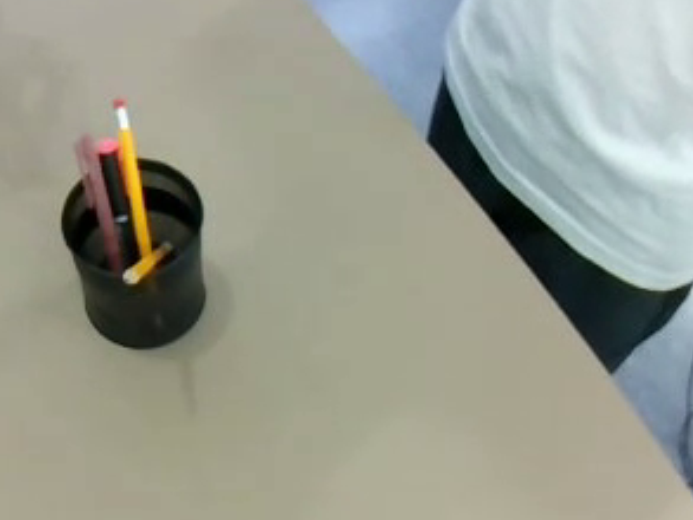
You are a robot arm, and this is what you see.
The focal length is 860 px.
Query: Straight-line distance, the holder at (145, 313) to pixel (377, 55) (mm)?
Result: 1605 mm.
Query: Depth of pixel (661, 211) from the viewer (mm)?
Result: 691 mm.
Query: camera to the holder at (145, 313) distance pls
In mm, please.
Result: 510 mm.
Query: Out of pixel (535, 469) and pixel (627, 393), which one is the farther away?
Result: Pixel (627, 393).
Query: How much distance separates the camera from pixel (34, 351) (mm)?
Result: 534 mm.
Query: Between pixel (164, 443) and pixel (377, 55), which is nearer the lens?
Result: Pixel (164, 443).
